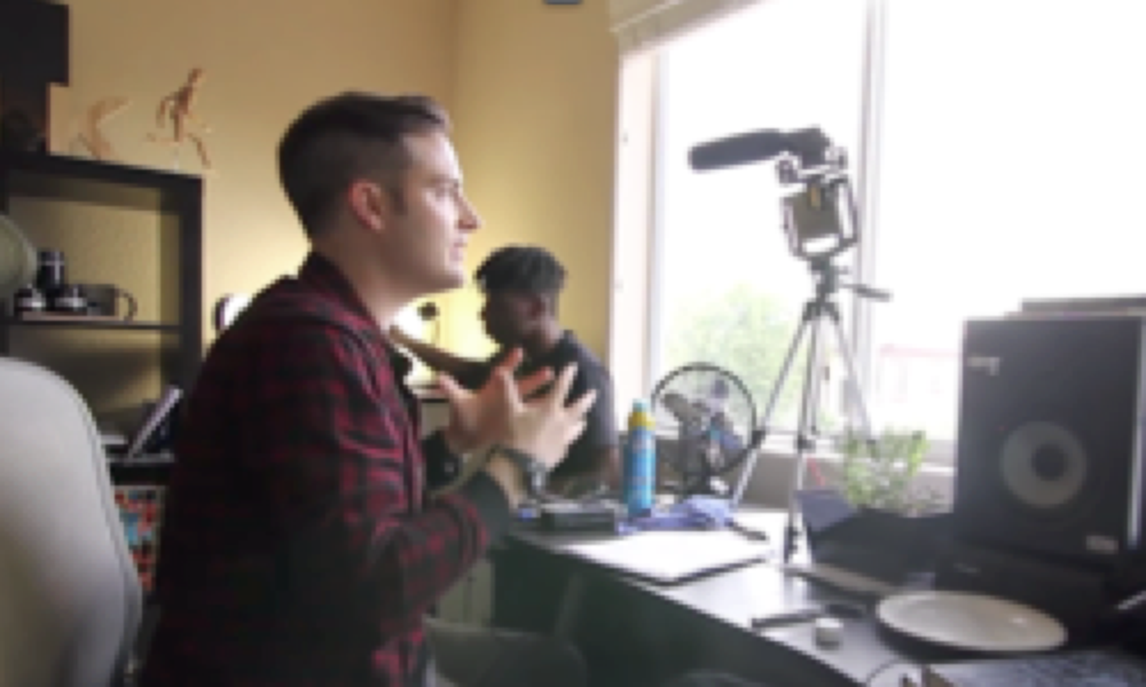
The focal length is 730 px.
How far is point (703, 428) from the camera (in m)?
1.767
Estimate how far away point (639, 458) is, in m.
1.613
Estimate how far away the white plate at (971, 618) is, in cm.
97.2
